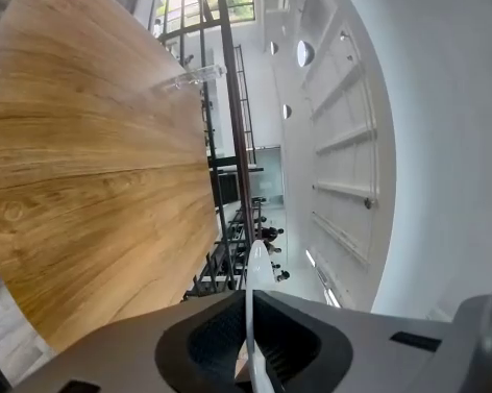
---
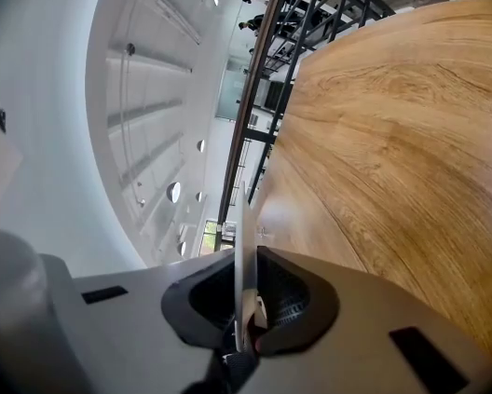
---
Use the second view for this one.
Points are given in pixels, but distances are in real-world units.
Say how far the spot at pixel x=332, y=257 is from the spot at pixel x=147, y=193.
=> 4.18 metres
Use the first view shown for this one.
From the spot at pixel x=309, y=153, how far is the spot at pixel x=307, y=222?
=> 2.39 metres
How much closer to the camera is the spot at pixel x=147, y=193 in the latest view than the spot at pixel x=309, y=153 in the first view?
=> 1.54 metres
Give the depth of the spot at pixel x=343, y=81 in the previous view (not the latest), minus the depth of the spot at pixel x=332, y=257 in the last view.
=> 2.50 metres
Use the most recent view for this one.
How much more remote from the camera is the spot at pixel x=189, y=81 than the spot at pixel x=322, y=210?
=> 3.29 metres
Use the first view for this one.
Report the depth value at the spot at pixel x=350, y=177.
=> 3.34 metres
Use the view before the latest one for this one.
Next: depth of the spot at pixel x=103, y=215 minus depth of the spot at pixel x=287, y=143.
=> -4.81 metres
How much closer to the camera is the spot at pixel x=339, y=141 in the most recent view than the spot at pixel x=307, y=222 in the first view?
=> 5.14 metres
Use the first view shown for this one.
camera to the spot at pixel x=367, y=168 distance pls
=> 2.68 metres
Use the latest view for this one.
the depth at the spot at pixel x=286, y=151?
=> 0.51 metres
